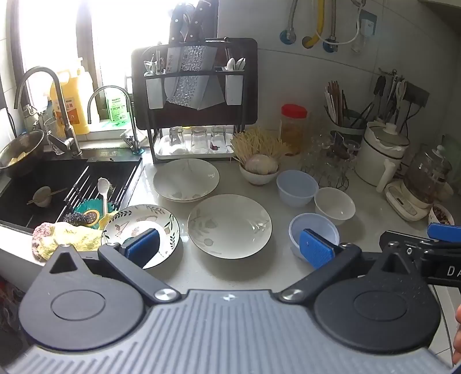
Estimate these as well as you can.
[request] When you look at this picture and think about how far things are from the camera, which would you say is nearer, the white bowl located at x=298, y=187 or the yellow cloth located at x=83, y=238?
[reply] the yellow cloth
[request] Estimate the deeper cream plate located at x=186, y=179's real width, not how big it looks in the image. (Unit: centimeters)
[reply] 18.5 cm
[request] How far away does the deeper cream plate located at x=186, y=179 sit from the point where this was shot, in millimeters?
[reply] 635 mm
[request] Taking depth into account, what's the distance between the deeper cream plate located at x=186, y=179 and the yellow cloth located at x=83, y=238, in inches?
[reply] 13.4 in
